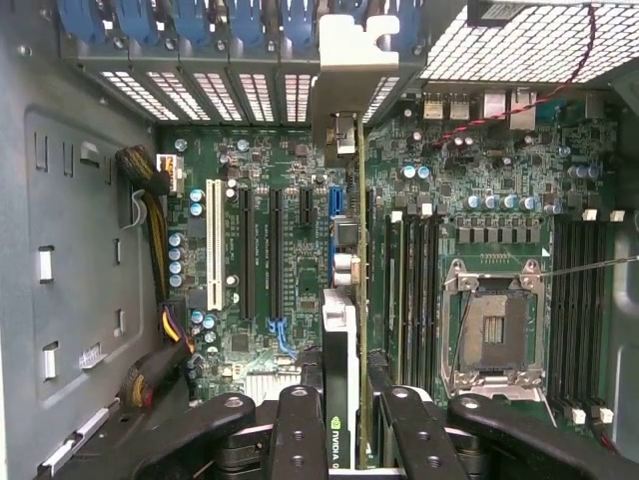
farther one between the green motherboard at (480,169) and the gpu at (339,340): green motherboard
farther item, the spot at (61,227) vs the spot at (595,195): spot at (595,195)
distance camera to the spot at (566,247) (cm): 28
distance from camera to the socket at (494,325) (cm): 29
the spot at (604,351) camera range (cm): 29
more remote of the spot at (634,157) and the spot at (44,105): spot at (634,157)
